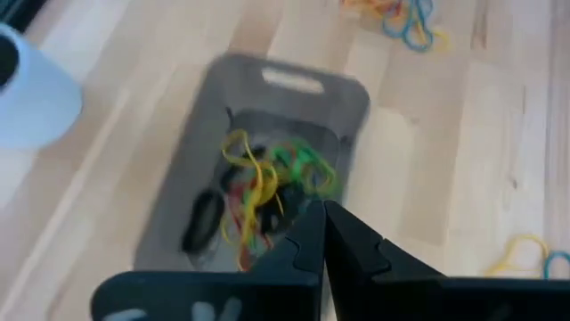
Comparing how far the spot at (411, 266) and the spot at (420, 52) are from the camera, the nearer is the spot at (411, 266).
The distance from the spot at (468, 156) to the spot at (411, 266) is 0.301m.
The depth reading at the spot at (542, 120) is 0.322m.
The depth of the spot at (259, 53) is 0.342m.
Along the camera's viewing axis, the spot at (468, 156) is 0.307m out.
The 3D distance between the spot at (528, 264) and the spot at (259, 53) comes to 0.357m.
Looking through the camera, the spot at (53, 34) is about 0.343m away.
